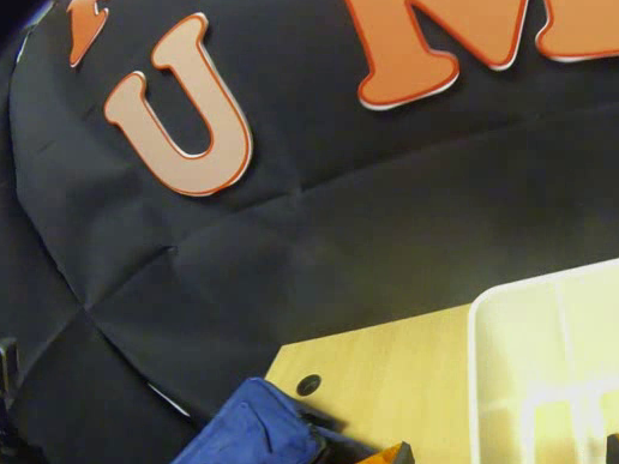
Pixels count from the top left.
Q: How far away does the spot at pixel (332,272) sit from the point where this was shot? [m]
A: around 0.616 m
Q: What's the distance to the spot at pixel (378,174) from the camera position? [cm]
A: around 48.7 cm
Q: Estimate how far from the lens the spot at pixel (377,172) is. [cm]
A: around 48.6 cm
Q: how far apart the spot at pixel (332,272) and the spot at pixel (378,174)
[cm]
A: around 20.8 cm
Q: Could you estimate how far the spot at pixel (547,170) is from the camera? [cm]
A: around 39.4 cm
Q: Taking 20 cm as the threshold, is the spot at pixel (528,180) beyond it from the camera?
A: yes
